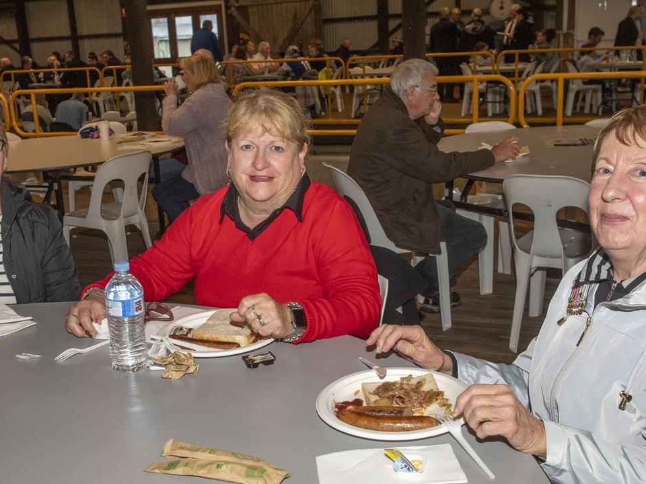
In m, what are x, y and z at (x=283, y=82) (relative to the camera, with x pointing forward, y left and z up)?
(6.39, 0.37, 1.51)

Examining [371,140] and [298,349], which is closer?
[298,349]

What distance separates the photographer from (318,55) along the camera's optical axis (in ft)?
48.9

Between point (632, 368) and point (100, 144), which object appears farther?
point (100, 144)

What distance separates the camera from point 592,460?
44.8 inches

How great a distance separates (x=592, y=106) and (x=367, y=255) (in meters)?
10.5

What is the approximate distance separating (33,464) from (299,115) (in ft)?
4.11

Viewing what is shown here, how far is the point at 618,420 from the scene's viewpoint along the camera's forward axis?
4.03 feet

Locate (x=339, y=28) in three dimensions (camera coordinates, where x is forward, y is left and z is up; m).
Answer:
(19.41, -0.47, 6.10)

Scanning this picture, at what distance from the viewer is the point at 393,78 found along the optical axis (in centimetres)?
381

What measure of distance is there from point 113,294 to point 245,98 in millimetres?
807

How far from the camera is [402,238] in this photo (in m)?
3.72

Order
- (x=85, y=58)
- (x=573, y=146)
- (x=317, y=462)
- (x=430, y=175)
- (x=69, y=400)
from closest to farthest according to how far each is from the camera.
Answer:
1. (x=317, y=462)
2. (x=69, y=400)
3. (x=430, y=175)
4. (x=573, y=146)
5. (x=85, y=58)

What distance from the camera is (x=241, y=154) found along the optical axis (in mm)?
1976

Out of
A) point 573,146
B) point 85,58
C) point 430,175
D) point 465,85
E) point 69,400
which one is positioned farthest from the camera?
point 85,58

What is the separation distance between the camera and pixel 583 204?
3155 millimetres

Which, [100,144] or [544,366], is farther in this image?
[100,144]

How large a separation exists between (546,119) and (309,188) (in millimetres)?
7865

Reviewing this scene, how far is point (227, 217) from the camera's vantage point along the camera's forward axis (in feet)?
6.63

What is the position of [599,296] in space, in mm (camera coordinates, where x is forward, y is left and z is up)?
(1420, -569, -113)

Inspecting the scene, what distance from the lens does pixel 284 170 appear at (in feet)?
6.48

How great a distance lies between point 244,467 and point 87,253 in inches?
189

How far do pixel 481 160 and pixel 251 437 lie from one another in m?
2.89
